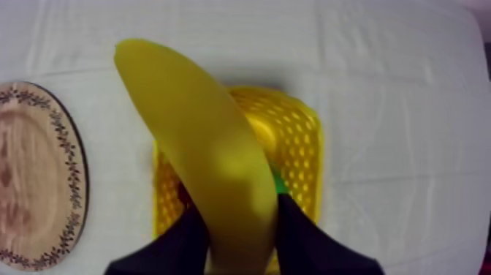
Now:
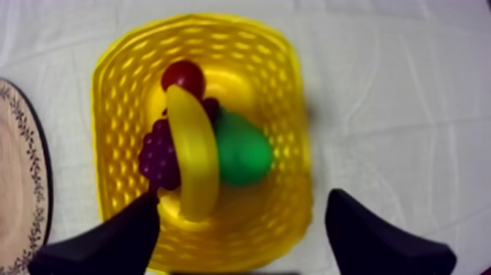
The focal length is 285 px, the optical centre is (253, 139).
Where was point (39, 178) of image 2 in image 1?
[78, 189]
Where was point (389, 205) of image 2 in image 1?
[369, 238]
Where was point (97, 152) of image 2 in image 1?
[157, 191]
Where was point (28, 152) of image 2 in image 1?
[67, 163]
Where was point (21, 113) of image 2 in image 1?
[62, 126]
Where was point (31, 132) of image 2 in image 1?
[72, 146]
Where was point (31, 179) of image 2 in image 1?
[67, 187]
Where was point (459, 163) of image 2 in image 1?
[432, 209]
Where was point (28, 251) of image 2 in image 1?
[57, 248]
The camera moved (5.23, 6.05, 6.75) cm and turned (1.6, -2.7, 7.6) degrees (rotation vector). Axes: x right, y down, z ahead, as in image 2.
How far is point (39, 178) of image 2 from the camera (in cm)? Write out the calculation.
Match in image 1: (78, 189)
Lens distortion: too large to triangulate
Depth ≈ 28.4 cm
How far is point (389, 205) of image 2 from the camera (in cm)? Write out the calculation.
Match in image 1: (369, 238)
Lens distortion: too large to triangulate
Depth ≈ 34.6 cm
